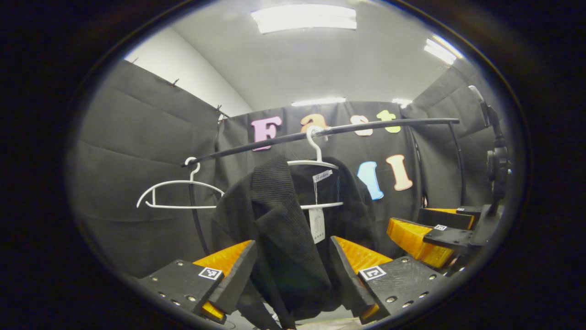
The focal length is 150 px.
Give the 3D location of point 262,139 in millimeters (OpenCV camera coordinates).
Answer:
(-261, -263, 1235)

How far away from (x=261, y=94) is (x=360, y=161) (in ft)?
8.416

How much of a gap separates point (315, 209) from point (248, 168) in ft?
3.205

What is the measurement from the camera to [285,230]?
0.202 m

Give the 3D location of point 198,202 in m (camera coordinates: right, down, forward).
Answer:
(-0.662, 0.292, 0.849)

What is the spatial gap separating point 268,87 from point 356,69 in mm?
1676

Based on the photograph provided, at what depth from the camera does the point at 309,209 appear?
0.953ft

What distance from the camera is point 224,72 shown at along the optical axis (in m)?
1.866

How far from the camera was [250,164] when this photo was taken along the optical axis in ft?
3.926

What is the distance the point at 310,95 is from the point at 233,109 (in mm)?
1542

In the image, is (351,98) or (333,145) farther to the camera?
(351,98)

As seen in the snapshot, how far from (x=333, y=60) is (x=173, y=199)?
278.5cm

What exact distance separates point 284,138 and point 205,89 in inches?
79.91

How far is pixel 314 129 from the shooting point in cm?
34.2

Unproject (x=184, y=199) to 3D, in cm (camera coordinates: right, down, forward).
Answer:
(-74.0, 25.6, 78.4)

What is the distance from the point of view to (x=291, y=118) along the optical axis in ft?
4.191

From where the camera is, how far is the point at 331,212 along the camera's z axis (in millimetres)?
332

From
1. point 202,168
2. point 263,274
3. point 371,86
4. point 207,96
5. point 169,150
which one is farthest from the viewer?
point 371,86

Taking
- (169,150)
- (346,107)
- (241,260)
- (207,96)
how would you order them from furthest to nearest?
(207,96)
(346,107)
(169,150)
(241,260)

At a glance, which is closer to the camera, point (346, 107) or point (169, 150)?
point (169, 150)

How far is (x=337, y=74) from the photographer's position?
6.610 ft

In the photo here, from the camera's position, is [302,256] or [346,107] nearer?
[302,256]

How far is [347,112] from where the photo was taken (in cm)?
121.9
